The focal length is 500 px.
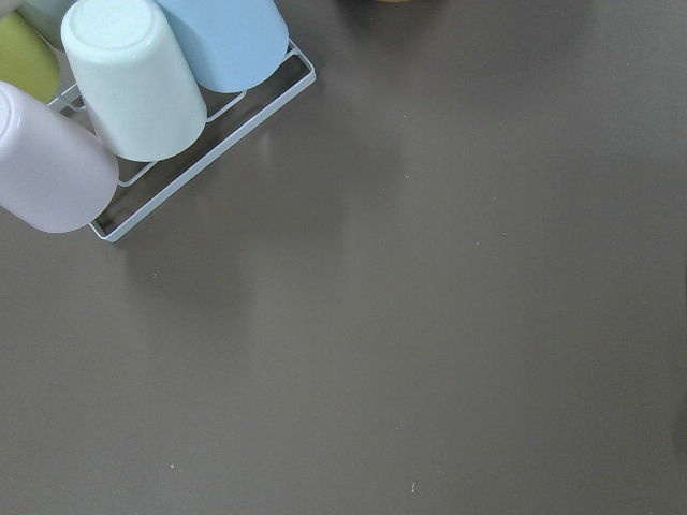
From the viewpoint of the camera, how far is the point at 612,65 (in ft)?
1.346

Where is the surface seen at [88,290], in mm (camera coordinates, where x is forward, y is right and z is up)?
(418, -214, -25)

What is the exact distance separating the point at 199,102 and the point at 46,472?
1.043ft

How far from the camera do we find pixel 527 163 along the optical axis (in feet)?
1.327

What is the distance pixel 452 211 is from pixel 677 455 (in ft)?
0.807

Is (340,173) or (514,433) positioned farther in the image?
(340,173)

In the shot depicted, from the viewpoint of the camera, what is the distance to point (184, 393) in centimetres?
40.0

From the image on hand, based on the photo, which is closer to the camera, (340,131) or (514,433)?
(514,433)

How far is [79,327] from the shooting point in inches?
16.31

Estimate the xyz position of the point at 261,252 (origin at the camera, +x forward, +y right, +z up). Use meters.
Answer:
(0.411, -0.068, 0.006)

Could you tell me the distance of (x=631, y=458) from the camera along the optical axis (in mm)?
369

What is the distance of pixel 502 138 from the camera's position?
409mm

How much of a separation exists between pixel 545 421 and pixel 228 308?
0.262 meters

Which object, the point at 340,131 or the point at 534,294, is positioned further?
the point at 340,131

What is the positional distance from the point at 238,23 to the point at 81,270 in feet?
0.817

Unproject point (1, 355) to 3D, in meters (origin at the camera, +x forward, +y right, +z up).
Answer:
(0.416, -0.286, -0.080)

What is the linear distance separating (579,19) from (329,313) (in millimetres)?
323

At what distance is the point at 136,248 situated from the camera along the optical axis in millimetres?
420

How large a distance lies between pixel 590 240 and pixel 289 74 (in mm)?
282

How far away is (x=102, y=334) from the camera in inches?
16.22

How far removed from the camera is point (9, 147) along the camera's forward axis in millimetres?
269
